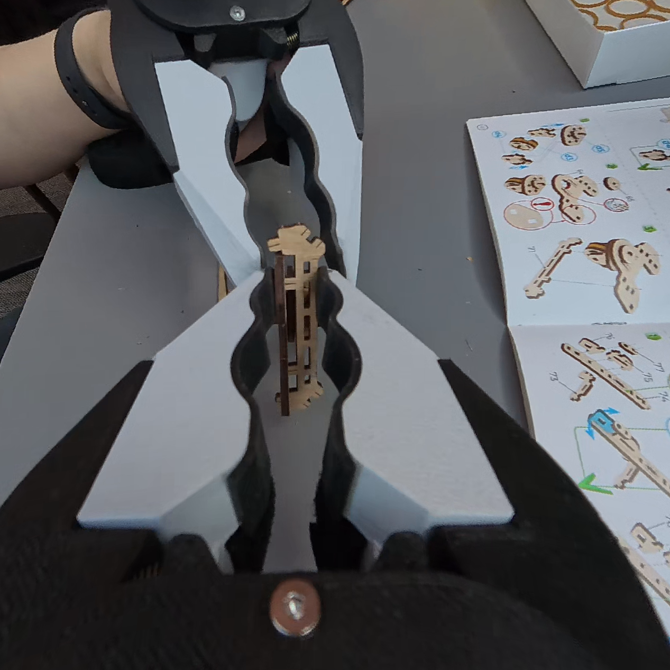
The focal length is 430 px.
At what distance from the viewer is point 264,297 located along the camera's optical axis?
121 millimetres

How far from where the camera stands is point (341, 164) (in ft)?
0.55

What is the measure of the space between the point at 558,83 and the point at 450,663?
0.33 meters

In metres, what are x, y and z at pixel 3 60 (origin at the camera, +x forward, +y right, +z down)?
(0.261, -0.226, -0.187)

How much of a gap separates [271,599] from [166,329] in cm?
19.3

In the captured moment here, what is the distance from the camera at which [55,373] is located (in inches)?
8.54

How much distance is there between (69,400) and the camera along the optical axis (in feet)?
0.68

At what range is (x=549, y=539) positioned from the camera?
6.5 cm

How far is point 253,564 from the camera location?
6.51 inches

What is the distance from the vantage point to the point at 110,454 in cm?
7.2

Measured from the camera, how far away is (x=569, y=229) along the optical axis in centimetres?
20.8

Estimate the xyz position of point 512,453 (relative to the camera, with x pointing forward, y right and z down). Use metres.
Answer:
(0.077, 0.030, 0.020)

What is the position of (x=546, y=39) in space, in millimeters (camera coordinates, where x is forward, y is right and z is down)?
(303, 148, -210)

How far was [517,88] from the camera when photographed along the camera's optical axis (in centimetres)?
28.1
